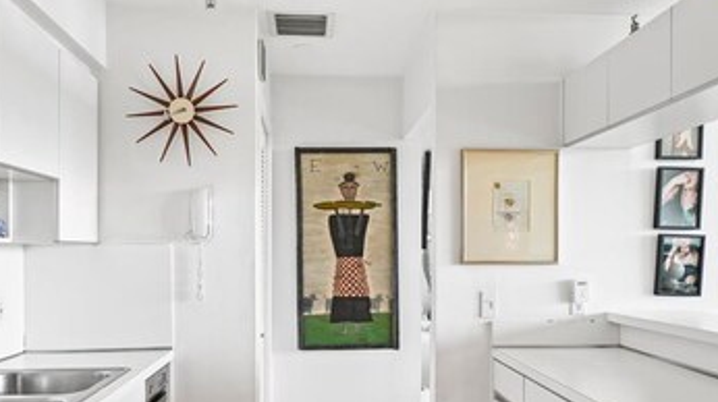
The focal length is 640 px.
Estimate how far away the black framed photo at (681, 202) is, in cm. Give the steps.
Opposite edges: (678, 167), (678, 230)
True span ≈ 29.8 cm
Apparent span = 230 − 167 = 63 px
Distance = focal length × true span / apparent span = 640 × 29.8 / 63 = 302.7 cm
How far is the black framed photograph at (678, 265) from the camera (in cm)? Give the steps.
Opposite edges: (678, 234), (678, 296)
True span ≈ 29.2 cm
Apparent span = 296 − 234 = 62 px
Distance = focal length × true span / apparent span = 640 × 29.2 / 62 = 301.4 cm
